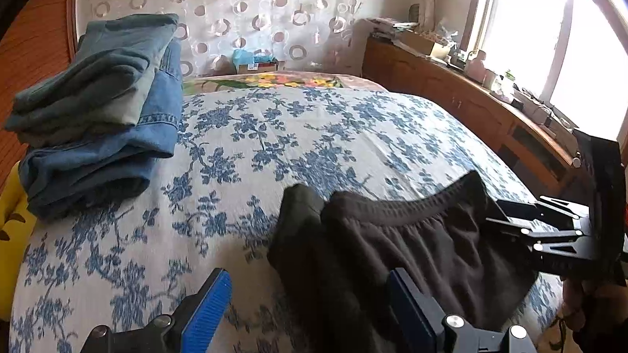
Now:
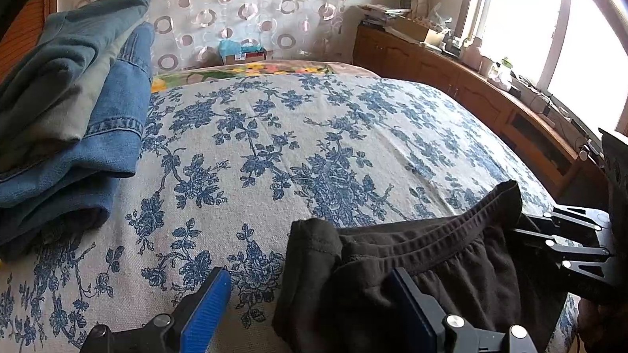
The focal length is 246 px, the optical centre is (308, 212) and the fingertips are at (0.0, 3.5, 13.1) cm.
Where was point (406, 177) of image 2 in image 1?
[384, 170]
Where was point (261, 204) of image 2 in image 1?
[266, 183]
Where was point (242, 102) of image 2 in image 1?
[254, 110]
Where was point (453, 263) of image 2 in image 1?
[412, 230]
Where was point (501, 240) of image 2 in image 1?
[469, 223]
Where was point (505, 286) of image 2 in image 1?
[464, 257]
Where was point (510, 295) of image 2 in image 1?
[467, 263]
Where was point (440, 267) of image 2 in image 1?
[398, 230]
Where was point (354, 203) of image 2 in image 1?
[337, 186]
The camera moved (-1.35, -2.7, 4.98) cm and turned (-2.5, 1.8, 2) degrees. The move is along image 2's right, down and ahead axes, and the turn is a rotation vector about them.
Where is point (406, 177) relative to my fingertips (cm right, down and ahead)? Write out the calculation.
Match in image 1: (384, 170)
Lens distortion: too large to triangulate
Depth by eye ≈ 19.0 cm
Right of the camera ≈ 8.1 cm
Down from the camera ≈ -2.9 cm
From the fingertips = (right, down, depth) - fingertips = (8.1, -2.9, 19.0) - (0.0, 3.5, 13.1) = (8.1, -6.4, 5.9) cm
If I closed now, would that point be between the fingertips? no
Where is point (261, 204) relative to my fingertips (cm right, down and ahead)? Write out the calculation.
Match in image 1: (266, 183)
Lens distortion: small
With the camera's turn undone = (266, 183) rotated by (2.5, -1.8, -2) degrees = (257, 173)
Disparity in y = 173 - 204 = -31 px
Pixels from centre = 173 - 212 = -39 px
Depth = (focal length × move down - pixels from centre × move ahead) / disparity = (246 × (-2.7) - (-39) × 4.98) / (-31) = (-664.2 - (-194.22)) / (-31) = -469.98 / (-31) = 15.2 cm
Right of the camera = (x - centre x) × depth / focal length = (261 - 308) × 15.2 / 246 = -2.9 cm
Down from the camera = (y - centre y) × depth / focal length = (204 - 212) × 15.2 / 246 = -0.5 cm
From the fingertips = (right, down, depth) - fingertips = (-2.9, -0.5, 15.2) - (0.0, 3.5, 13.1) = (-2.9, -4.0, 2.1) cm
If I closed now, would that point be between the fingertips? no
